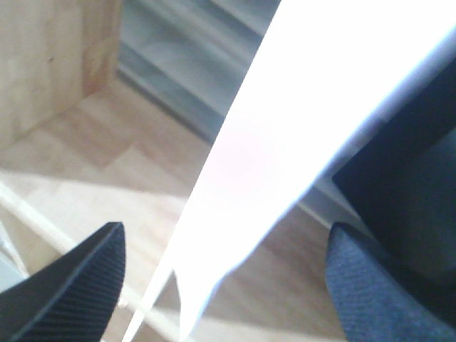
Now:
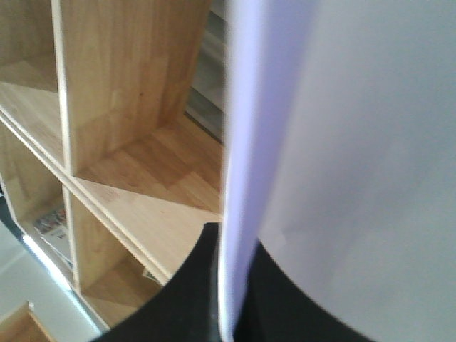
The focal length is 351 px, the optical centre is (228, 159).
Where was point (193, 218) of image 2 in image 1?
[133, 203]
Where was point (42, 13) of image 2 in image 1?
out of view
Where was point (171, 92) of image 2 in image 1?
[94, 54]
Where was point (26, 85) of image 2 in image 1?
out of view
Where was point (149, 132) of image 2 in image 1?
[74, 103]
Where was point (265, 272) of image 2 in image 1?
on the gripper
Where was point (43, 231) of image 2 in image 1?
out of view
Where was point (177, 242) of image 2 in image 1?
hidden
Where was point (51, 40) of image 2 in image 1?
out of view
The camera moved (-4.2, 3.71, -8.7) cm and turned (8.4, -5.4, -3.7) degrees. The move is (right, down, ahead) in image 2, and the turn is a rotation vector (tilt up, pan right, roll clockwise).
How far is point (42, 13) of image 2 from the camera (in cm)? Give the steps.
Same point in image 1: out of view, so can't triangulate
Depth ~ 77.7 cm
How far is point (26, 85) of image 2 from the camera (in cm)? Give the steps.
Same point in image 1: out of view, so can't triangulate
Depth ~ 76.2 cm
